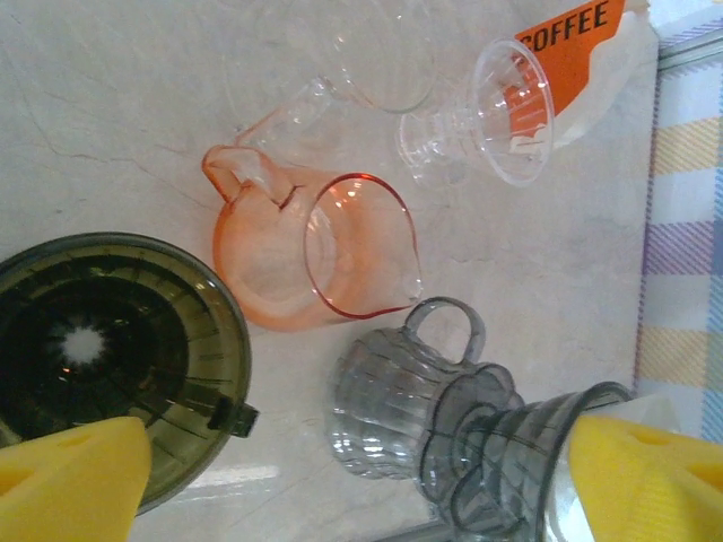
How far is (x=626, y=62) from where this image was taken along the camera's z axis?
0.395 m

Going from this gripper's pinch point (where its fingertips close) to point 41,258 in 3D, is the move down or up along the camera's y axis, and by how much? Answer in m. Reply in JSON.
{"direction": "up", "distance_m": 0.040}

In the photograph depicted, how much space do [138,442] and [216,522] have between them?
21.7cm

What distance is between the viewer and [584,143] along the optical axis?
572mm

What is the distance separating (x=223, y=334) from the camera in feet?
0.630

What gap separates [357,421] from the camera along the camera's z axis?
0.924ft

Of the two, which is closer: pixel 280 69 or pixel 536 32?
pixel 280 69

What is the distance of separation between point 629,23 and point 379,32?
223mm

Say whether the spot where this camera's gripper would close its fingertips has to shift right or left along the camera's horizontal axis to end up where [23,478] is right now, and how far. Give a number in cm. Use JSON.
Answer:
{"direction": "left", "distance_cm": 5.3}

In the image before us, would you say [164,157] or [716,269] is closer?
[164,157]

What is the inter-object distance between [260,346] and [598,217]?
20.34 inches

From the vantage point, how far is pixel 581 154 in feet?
1.855

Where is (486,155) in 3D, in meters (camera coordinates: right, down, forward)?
(0.089, -0.080, 0.301)

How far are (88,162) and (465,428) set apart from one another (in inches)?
9.72

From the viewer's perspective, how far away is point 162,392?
206 millimetres

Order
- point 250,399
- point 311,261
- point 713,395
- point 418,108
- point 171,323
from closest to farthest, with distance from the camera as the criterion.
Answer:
point 171,323, point 250,399, point 311,261, point 418,108, point 713,395

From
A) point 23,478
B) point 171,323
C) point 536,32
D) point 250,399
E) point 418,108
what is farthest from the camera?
point 536,32

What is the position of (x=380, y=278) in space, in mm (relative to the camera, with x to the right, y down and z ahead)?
(14, 3, 251)

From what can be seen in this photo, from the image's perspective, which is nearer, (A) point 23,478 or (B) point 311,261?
(A) point 23,478

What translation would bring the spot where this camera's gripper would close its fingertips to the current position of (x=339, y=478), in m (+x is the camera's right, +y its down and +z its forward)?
(-0.012, 0.117, 0.233)

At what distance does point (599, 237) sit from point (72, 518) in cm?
65.9

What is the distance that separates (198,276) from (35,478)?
11.8 cm

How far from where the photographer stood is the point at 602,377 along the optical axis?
614 millimetres

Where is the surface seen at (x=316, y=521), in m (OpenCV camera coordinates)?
(-0.027, 0.177, 0.313)

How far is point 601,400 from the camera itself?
0.204m

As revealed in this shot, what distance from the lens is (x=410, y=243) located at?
248mm

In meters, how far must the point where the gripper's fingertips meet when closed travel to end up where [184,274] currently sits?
0.117
